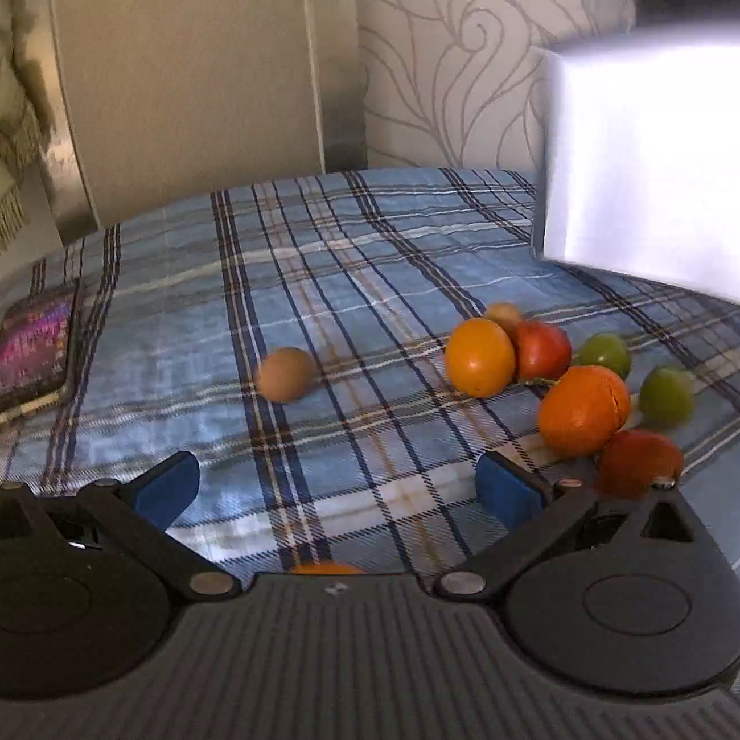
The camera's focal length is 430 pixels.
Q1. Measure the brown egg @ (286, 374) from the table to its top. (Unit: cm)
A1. 1.9 cm

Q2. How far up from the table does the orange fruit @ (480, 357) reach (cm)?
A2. 2.6 cm

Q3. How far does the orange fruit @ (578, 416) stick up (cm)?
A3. 3.3 cm

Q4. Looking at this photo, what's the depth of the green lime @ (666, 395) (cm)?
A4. 14.9 cm

